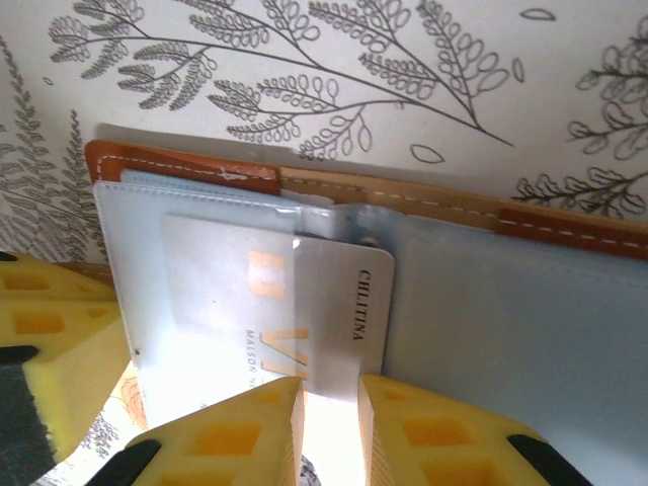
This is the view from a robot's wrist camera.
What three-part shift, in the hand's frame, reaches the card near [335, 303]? right: 1 mm, up: 23 mm, forward: 3 mm
